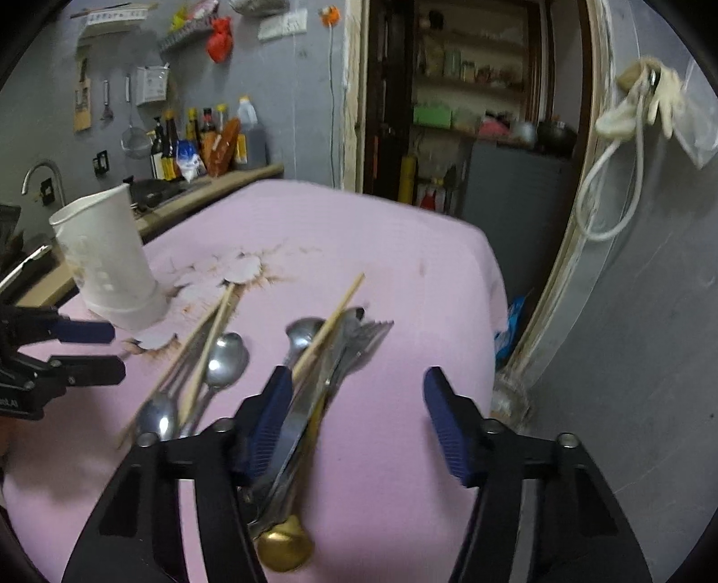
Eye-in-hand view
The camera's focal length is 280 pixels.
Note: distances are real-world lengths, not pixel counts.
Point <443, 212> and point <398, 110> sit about 0.697 m from each other.
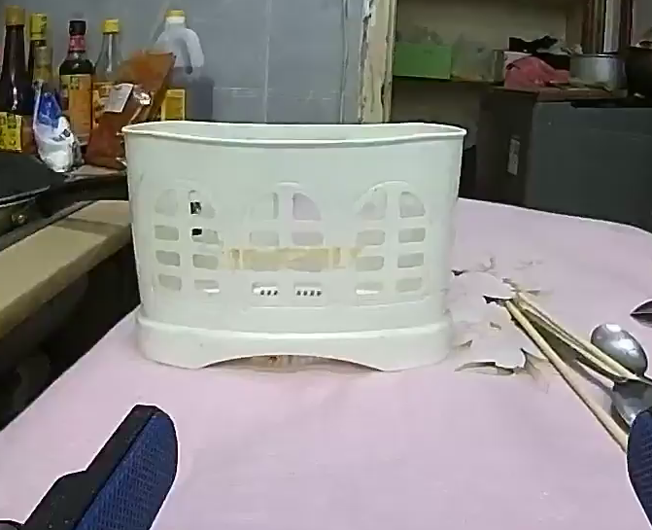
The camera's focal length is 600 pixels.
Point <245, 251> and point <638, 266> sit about 0.379 m from each other.
